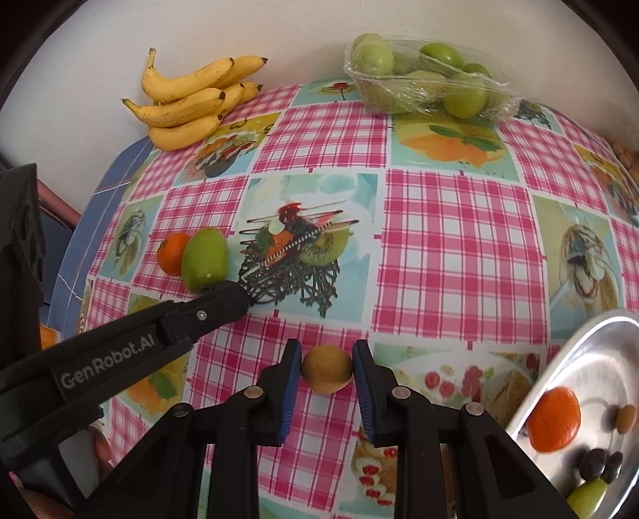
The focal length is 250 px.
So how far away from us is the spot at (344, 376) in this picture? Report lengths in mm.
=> It's roughly 111mm from the lens.
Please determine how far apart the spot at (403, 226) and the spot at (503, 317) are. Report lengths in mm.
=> About 91mm.
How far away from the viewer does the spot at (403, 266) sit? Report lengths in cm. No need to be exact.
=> The spot at (403, 266) sits about 15cm away.
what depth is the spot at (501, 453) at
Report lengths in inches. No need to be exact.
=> Its depth is about 2in.
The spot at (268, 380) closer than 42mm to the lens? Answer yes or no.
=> No
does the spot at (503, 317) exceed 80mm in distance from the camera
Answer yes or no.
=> Yes
